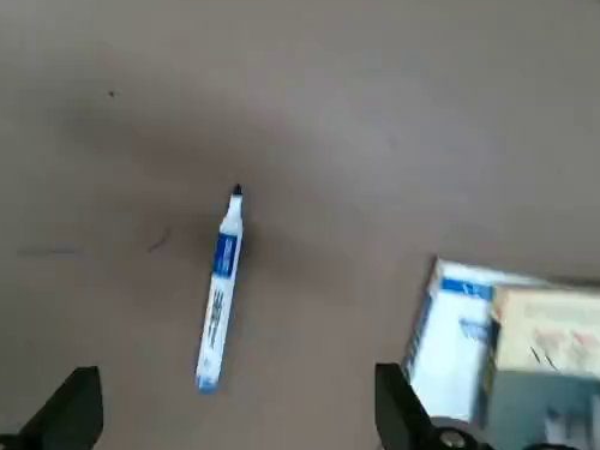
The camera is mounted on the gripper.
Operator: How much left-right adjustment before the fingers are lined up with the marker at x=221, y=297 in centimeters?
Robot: 2.2 centimeters to the left.
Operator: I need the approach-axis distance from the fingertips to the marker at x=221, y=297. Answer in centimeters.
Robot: Roughly 13.8 centimeters.
